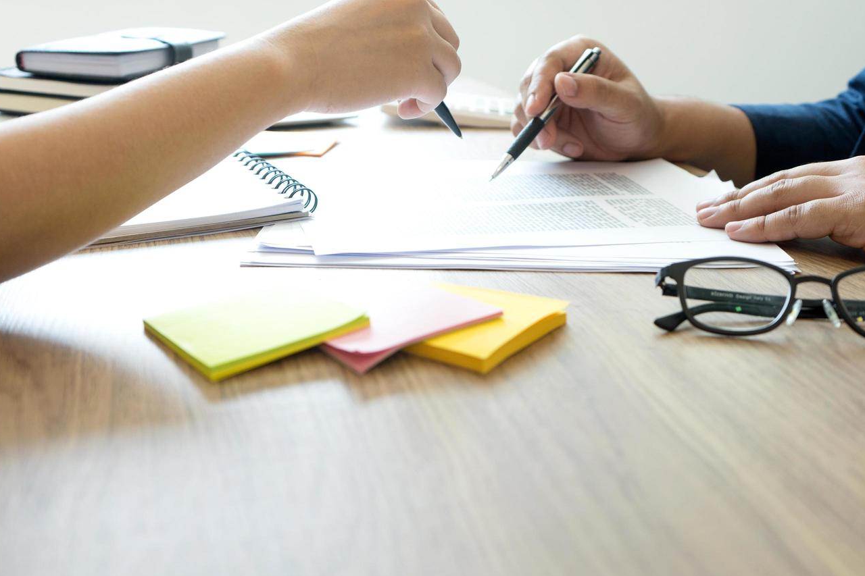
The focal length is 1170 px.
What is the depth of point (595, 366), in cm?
52.3
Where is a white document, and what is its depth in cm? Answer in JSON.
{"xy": [520, 257], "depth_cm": 62.8}
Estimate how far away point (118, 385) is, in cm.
50.6
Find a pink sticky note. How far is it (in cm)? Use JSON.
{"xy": [405, 325], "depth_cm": 53.5}
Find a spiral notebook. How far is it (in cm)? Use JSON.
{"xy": [220, 202], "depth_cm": 69.2}
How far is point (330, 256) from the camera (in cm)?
63.2
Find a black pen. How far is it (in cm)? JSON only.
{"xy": [545, 115], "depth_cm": 83.2}
